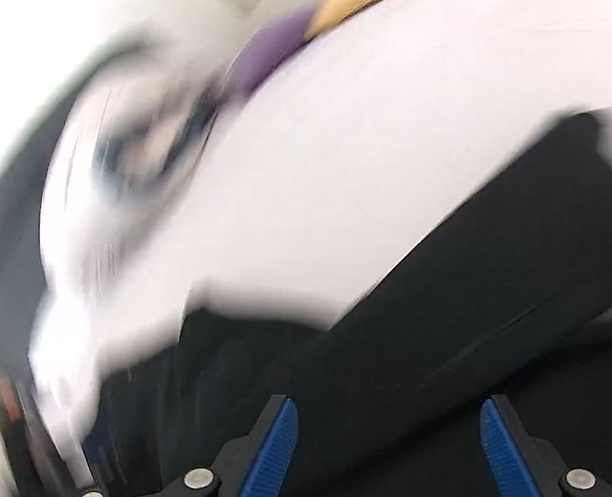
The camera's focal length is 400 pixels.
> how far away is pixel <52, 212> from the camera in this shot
87.5 centimetres, roughly.
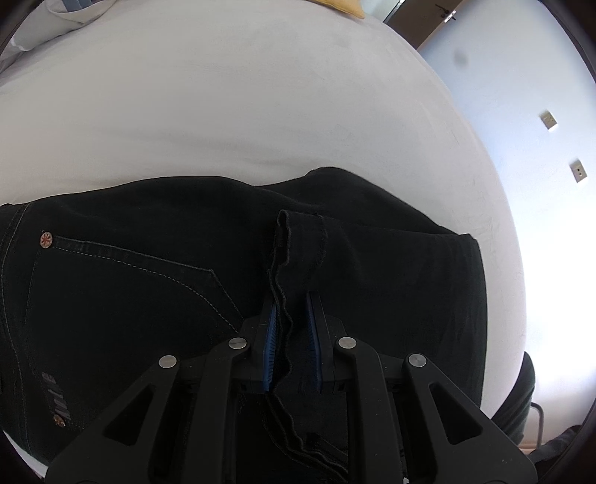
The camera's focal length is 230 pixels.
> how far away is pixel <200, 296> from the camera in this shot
14.1 centimetres, roughly.
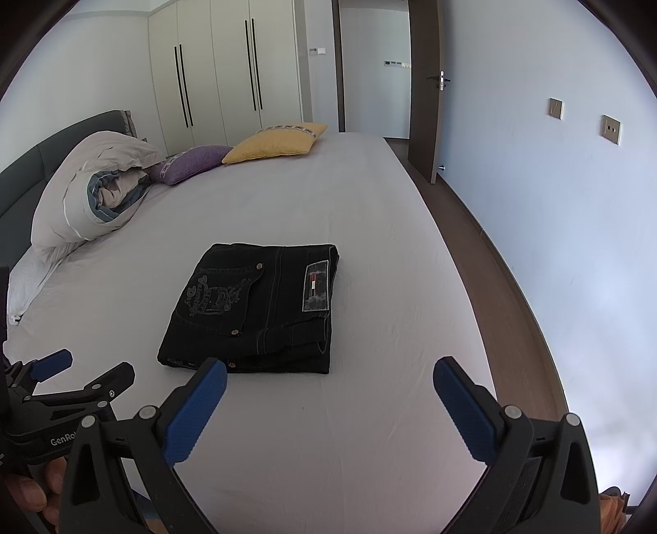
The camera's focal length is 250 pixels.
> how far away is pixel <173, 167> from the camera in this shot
90.4 centimetres, roughly.
